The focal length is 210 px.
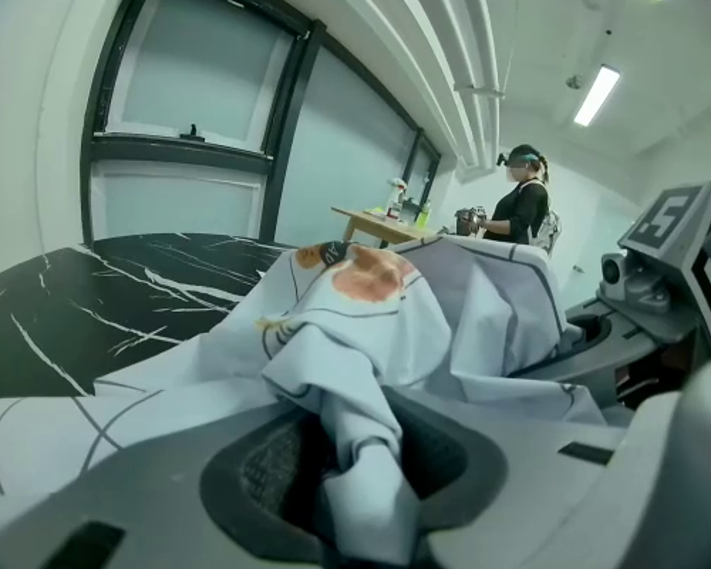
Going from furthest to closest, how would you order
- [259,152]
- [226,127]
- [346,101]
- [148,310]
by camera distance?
[346,101] → [259,152] → [226,127] → [148,310]

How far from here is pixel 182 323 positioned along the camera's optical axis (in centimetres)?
17.5

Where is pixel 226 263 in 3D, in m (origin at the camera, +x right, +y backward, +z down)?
(-0.204, -0.309, -0.033)

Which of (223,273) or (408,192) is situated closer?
(223,273)

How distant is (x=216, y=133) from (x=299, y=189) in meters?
0.61

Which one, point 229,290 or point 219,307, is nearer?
point 219,307

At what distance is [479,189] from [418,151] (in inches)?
71.23

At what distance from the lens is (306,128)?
1107 mm

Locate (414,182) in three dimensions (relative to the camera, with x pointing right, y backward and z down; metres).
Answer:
(0.780, -2.622, -1.335)

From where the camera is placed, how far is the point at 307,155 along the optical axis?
121.9 centimetres

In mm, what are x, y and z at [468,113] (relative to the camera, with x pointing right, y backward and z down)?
(1120, -1639, -1674)

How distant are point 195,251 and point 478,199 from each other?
4.21 metres

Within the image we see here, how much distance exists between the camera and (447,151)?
2.52 meters

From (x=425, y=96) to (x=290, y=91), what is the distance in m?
1.16

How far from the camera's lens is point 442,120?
180.2 cm

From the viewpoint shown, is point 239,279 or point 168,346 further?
point 239,279

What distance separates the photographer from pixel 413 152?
2.13m

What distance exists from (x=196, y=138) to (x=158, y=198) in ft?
1.03

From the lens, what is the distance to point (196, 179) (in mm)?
799

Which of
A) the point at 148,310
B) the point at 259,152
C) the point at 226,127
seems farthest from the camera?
the point at 259,152

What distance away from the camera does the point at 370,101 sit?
53.94 inches

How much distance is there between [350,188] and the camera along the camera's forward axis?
1.69 metres

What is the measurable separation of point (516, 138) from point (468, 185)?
128.0 centimetres
